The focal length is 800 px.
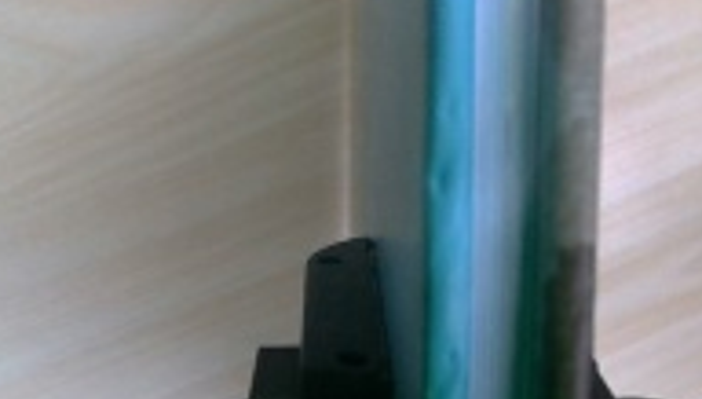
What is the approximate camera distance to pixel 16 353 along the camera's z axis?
0.283 meters

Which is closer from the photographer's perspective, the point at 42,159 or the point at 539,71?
the point at 539,71

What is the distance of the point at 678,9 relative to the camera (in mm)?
348

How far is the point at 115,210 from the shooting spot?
290mm

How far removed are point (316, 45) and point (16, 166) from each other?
11.8 cm

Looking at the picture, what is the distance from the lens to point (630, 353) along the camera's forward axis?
352 millimetres

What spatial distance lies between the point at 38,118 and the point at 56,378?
0.310 ft

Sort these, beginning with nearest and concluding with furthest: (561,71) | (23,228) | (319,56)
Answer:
(561,71), (23,228), (319,56)

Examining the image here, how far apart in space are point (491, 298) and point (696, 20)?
1.095 feet

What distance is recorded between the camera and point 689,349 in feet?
1.183

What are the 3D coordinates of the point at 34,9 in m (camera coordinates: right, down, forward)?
(-0.110, -0.065, 0.280)

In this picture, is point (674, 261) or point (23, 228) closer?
point (23, 228)

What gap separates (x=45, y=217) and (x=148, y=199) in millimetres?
37

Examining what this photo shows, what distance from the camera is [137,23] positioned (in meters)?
0.289

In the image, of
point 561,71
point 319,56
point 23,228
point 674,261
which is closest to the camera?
point 561,71

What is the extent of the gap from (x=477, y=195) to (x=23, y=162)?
0.836ft

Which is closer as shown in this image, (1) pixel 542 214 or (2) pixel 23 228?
(1) pixel 542 214

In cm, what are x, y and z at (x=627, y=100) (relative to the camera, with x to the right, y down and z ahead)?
(11.8, -4.2, 34.4)

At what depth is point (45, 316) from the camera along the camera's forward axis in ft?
0.936

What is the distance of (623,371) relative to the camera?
35.2cm

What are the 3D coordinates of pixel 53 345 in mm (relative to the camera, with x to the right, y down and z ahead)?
(-110, 54, 287)

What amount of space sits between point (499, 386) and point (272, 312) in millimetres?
253

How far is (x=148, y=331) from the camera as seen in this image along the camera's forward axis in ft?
0.969
